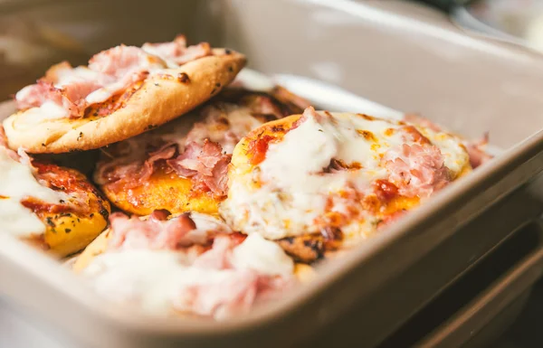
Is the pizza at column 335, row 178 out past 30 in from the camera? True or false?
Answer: false
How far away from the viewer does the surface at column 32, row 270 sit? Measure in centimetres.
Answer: Depth: 26.1 cm.
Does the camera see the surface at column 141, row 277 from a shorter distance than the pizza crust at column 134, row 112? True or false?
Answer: true
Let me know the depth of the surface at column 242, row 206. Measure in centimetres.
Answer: Looks like 33.3 cm.
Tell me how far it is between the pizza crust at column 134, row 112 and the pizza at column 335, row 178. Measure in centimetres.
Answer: Around 9.3 cm, point to point.
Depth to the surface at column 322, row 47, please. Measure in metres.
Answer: I'd say 0.525 m.
